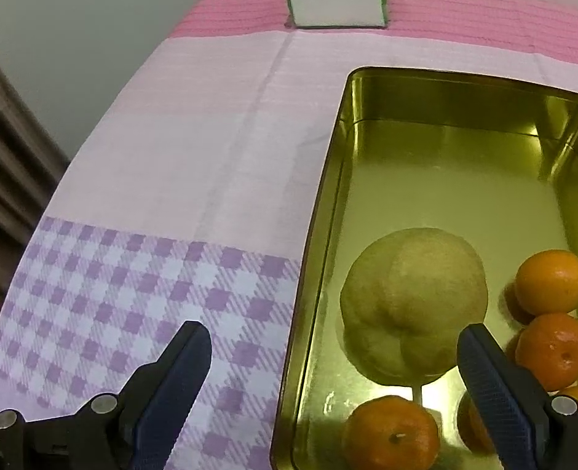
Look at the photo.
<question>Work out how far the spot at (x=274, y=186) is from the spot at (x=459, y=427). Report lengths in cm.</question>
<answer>17.5 cm</answer>
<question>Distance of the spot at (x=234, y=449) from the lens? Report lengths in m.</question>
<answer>0.164 m</answer>
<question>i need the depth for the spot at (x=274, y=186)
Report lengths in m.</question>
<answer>0.238 m</answer>
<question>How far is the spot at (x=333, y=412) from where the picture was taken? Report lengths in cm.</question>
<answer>16.5 cm</answer>
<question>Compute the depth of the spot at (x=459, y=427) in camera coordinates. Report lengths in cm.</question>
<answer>14.8 cm</answer>
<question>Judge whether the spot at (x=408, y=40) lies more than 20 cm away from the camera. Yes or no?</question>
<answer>Yes</answer>
